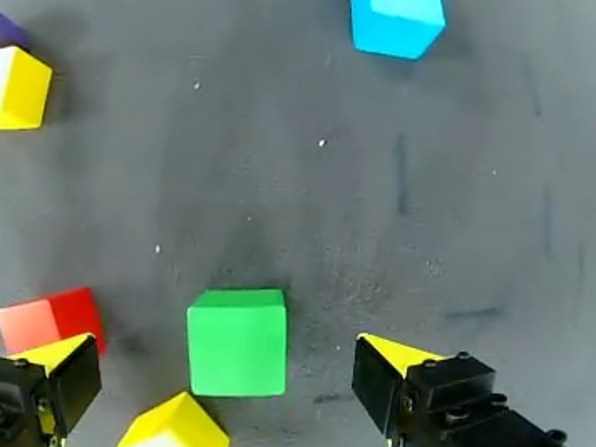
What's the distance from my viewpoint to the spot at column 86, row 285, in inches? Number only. 5.0
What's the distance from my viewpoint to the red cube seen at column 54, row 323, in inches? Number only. 3.8
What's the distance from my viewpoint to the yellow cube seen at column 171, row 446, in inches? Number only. 3.9
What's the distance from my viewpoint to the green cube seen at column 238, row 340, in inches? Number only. 3.9
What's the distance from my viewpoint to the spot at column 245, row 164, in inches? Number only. 5.2
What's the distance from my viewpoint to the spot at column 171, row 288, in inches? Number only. 5.1
